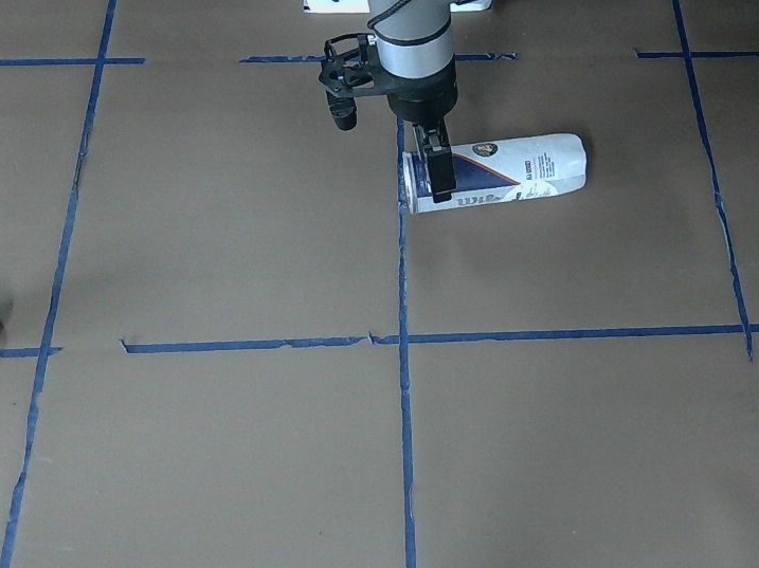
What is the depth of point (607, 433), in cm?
80.1
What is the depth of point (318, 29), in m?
1.011
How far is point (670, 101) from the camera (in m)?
0.987
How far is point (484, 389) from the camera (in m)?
0.812
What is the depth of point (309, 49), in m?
0.997
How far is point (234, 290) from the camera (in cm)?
84.8
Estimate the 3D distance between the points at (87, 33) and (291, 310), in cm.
49.3
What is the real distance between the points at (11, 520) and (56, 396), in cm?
12.8
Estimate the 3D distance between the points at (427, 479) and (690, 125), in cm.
57.2
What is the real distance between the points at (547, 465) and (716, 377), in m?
0.224
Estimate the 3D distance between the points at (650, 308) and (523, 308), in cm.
15.0
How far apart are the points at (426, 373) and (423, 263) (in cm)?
13.6
